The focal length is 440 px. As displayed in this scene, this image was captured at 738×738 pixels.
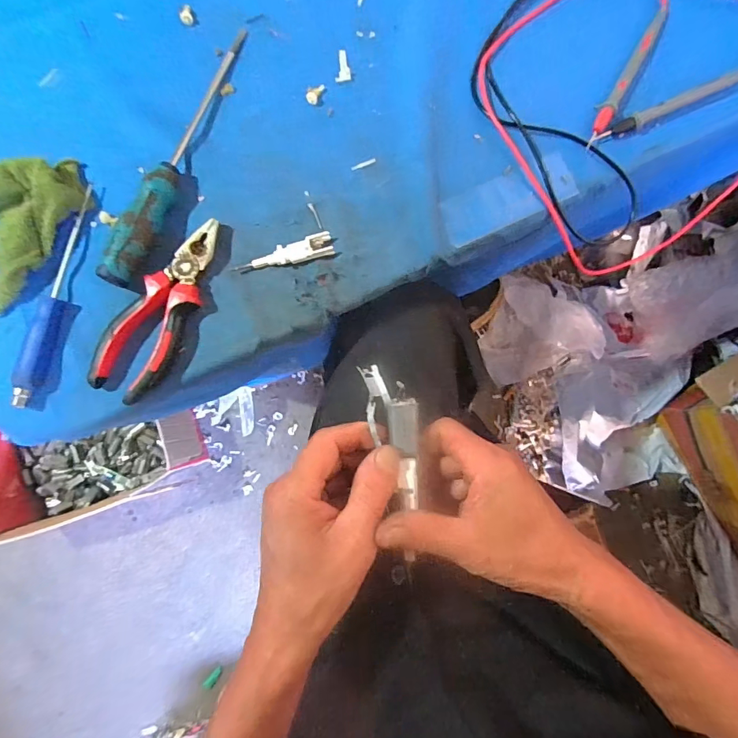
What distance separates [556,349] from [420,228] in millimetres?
636

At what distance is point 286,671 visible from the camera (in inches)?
9.82

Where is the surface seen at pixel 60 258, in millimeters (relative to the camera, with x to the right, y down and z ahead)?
(-259, -93, 370)

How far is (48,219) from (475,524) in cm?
40.3

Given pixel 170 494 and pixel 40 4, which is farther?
pixel 170 494

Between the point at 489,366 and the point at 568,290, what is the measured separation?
0.244 metres

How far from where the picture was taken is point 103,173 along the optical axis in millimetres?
388

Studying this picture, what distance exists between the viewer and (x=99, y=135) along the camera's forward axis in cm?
39.1

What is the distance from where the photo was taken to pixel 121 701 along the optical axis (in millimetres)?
966

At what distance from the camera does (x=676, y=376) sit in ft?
2.928

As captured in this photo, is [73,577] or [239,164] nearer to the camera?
[239,164]

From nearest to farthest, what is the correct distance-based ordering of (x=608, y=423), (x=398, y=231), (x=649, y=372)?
(x=398, y=231), (x=608, y=423), (x=649, y=372)

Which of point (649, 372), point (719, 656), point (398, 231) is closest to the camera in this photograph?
point (719, 656)

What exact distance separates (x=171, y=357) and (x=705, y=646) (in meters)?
0.411

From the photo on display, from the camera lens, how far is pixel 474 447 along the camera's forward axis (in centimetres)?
28.8

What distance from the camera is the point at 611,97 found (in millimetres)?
368

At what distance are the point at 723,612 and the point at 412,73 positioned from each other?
1112mm

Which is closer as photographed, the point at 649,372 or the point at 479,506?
the point at 479,506

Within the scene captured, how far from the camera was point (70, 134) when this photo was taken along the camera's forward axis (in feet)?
1.262

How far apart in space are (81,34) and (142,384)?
0.329 meters

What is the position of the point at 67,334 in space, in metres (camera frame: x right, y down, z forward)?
(-0.251, -0.029, 0.366)

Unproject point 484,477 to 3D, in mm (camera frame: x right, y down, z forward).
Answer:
(73, 69, 280)

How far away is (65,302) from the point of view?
0.366 meters
